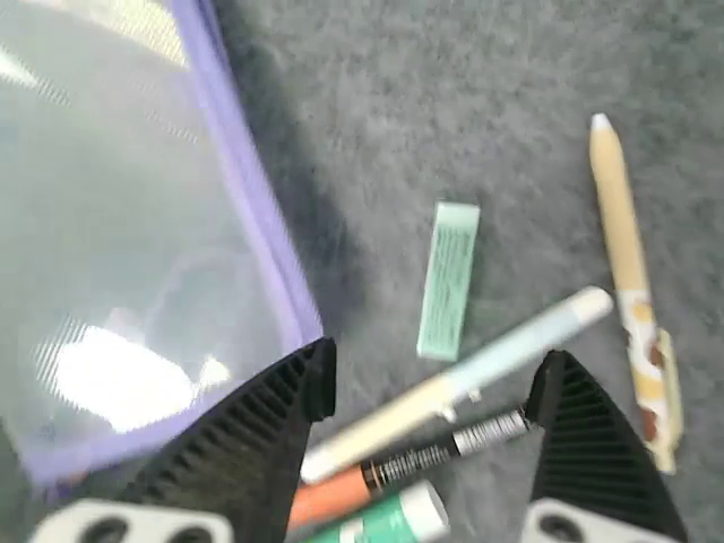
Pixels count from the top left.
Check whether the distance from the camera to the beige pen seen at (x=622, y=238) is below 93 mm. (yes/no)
no
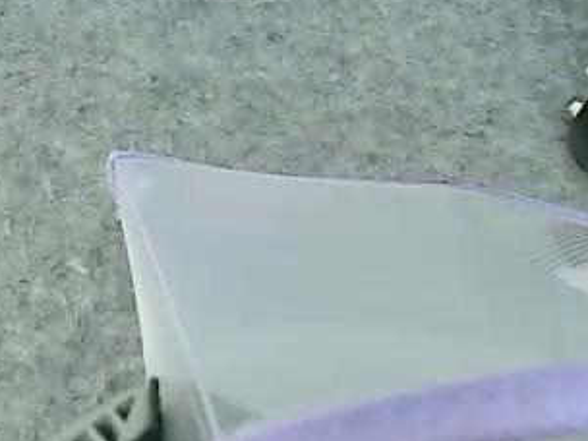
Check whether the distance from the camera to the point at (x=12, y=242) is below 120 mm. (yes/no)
no
